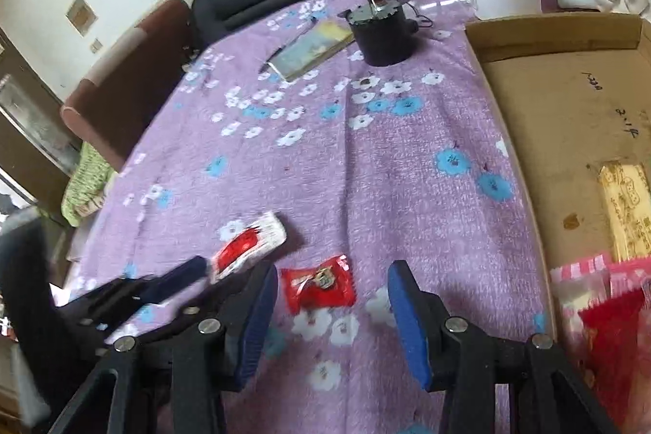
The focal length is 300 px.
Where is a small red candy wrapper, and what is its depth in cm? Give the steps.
Location: (328, 284)
Opposite edges: (285, 294), (352, 278)
Apparent size = √((352 − 285)² + (294 − 278)²) = 69 px
Actual size ≈ 4.1 cm
Distance from the camera = focal length × actual size ÷ apparent size = 300 × 4.1 ÷ 69 = 17.8 cm
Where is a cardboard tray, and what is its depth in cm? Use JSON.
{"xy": [578, 85], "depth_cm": 16.1}
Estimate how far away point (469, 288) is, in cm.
13.9
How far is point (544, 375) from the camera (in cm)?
5.1
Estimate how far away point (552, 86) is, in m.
0.173
